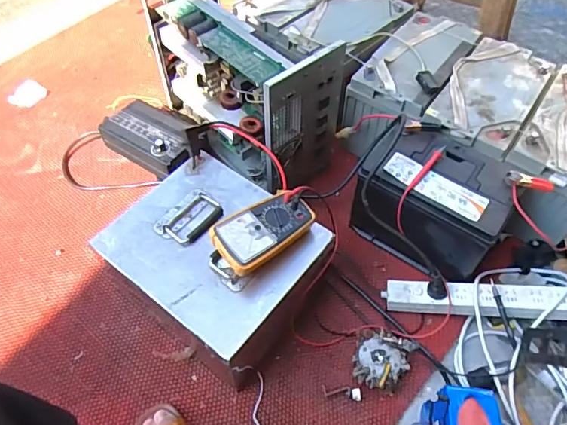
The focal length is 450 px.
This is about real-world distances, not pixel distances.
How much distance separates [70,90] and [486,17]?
1.06 meters

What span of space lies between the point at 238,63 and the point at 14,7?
123.7 centimetres

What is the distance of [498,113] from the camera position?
2.826 ft

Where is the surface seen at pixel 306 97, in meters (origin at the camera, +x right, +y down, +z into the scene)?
(0.043, -0.210, 0.824)

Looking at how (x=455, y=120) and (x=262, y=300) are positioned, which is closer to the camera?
(x=262, y=300)

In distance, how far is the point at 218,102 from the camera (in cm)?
95.5

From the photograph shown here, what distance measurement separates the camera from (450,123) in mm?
847

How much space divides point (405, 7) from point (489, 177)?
527 mm

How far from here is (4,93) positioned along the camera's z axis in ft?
3.87

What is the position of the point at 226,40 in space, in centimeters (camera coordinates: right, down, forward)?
(-10.5, -31.7, 82.8)

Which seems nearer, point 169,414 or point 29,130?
point 169,414

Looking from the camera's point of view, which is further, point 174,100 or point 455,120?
point 174,100

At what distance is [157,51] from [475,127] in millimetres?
686

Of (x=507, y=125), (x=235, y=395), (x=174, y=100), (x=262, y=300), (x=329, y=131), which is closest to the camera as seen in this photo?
(x=262, y=300)

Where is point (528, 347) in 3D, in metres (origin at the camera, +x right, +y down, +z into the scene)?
(0.404, 0.221, 0.754)

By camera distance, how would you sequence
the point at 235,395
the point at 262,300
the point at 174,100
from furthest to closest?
the point at 174,100
the point at 235,395
the point at 262,300

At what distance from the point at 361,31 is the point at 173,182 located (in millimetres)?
558

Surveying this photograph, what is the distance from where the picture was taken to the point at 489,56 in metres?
0.96

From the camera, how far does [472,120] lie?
0.85 metres

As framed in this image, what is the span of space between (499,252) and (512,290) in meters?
0.11

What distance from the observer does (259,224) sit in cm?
70.3

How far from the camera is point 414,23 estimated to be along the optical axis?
104.2 centimetres

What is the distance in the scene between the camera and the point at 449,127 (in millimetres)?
849
